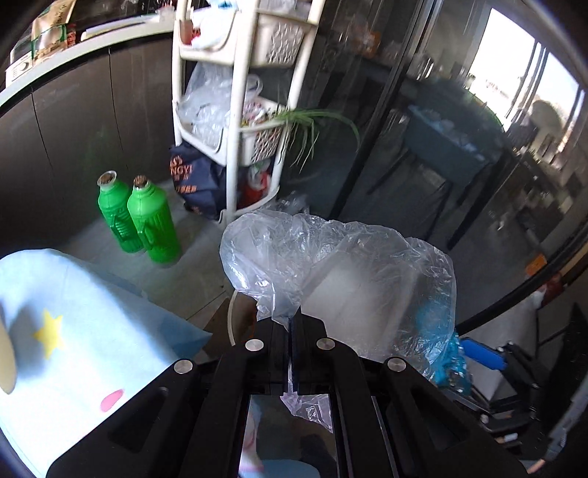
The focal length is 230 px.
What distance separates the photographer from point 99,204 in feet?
1.725

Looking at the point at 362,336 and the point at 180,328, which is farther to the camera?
the point at 180,328

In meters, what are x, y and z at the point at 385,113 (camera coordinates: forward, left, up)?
(0.426, -0.228, 0.313)

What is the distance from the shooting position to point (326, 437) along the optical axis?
466 millimetres

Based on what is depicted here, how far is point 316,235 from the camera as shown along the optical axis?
15.6cm

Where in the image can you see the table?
(83, 331)

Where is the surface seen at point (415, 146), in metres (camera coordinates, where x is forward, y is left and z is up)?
(0.965, -0.674, 0.526)

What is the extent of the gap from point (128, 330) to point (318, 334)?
144 mm

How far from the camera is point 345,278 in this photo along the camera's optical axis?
14.7 cm

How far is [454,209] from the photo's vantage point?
1122 mm

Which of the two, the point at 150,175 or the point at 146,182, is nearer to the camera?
the point at 146,182

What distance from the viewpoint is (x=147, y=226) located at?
1.853 ft

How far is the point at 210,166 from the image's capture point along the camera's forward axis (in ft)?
2.099

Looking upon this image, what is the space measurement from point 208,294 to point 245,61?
2.299 ft

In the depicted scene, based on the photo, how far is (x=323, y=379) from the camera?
0.221ft

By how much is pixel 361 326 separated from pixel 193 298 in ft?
2.324

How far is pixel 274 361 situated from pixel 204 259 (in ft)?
2.634

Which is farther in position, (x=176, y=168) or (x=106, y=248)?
(x=106, y=248)
